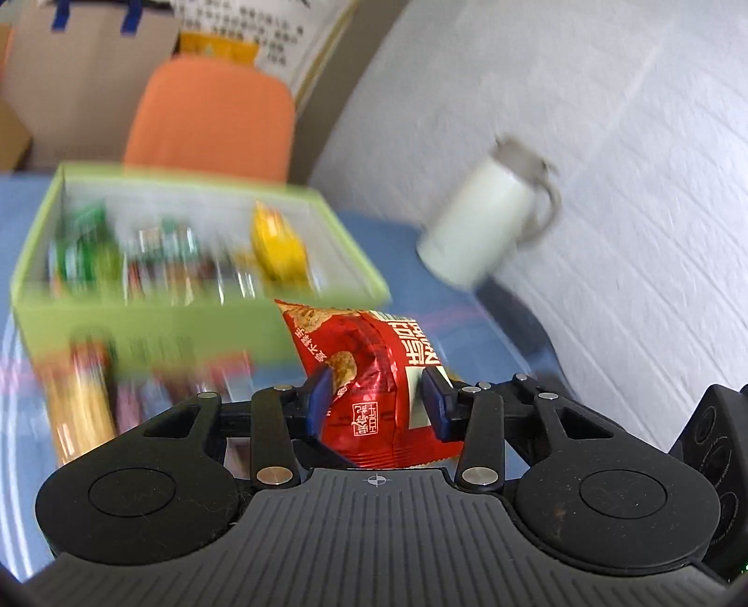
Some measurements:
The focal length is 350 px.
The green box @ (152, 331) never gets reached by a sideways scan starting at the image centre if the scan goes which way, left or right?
right
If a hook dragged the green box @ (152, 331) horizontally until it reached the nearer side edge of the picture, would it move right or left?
left
